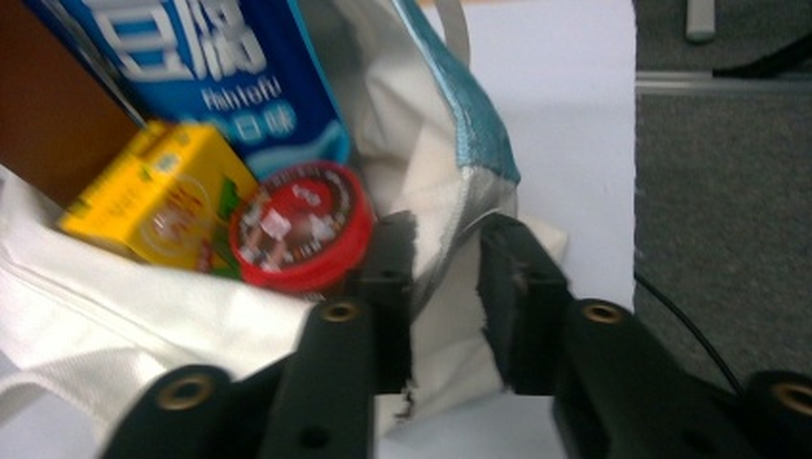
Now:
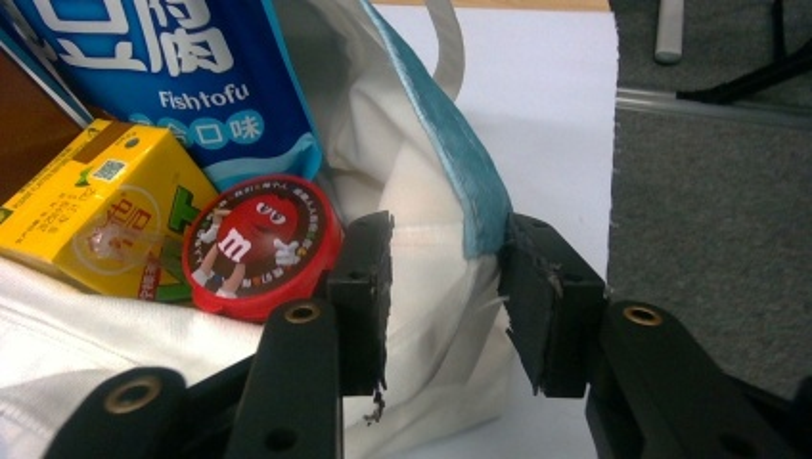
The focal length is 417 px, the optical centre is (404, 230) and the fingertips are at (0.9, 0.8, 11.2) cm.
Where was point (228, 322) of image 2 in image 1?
[272, 295]
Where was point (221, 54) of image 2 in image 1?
[255, 56]
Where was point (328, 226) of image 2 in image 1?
[358, 205]
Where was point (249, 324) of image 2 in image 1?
[292, 297]
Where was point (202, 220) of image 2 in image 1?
[245, 207]
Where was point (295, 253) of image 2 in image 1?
[331, 228]
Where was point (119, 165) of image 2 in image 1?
[174, 158]
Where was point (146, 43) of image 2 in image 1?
[191, 51]
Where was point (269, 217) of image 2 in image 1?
[305, 199]
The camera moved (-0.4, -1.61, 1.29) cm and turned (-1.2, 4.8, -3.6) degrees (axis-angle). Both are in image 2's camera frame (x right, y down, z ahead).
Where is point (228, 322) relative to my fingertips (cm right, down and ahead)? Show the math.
Match in image 1: (272, 295)
Lens distortion: small
Without the rotation = (272, 295) rotated by (1.2, -4.8, 3.6) degrees = (229, 278)
Parallax in y = 278 - 322 = -44 px
Pixels from centre = 278 - 230 = 48 px
Depth = (focal length · move down - pixels from centre · move ahead) / parallax = (417 · (-1.61) - 48 · 1.29) / (-44) = (-671.37 - 61.92) / (-44) = -733.29 / (-44) = 16.7 cm
Right of the camera = (x - centre x) · depth / focal length = (228 - 404) · 16.7 / 417 = -7.0 cm
Down from the camera = (y - centre y) · depth / focal length = (322 - 230) · 16.7 / 417 = 3.7 cm
Offset = (right, down, depth) - fingertips = (-7.0, 3.7, 16.7) - (0.9, 0.8, 11.2) = (-7.9, 2.9, 5.5) cm
Between the fingers? no
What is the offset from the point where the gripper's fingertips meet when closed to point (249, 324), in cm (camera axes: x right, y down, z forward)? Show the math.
Match in image 1: (292, 297)
Lens distortion: small
Without the rotation = (292, 297) rotated by (1.2, -4.8, 3.6) degrees = (250, 281)
Parallax in y = 281 - 324 = -43 px
Pixels from centre = 281 - 230 = 51 px
Depth = (focal length · move down - pixels from centre · move ahead) / parallax = (417 · (-1.61) - 51 · 1.29) / (-43) = (-671.37 - 65.79) / (-43) = -737.16 / (-43) = 17.1 cm
Right of the camera = (x - centre x) · depth / focal length = (249 - 404) · 17.1 / 417 = -6.4 cm
Down from the camera = (y - centre y) · depth / focal length = (324 - 230) · 17.1 / 417 = 3.9 cm
Offset = (right, down, depth) - fingertips = (-6.4, 3.9, 17.1) - (0.9, 0.8, 11.2) = (-7.3, 3.1, 5.9) cm
Between the fingers? no
